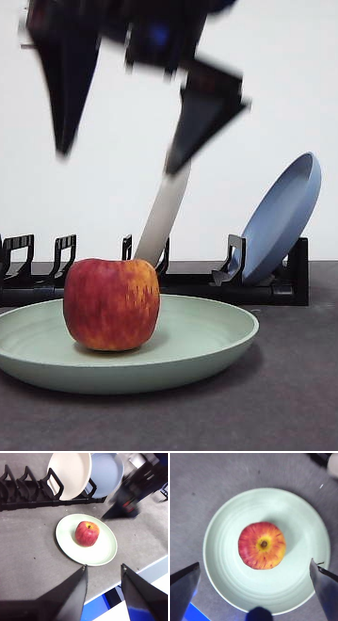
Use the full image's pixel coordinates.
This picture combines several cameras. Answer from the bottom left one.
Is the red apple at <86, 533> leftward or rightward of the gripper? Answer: Left.
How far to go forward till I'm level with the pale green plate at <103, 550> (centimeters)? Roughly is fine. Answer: 34 cm.
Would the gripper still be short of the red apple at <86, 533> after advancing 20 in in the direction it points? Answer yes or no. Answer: No.
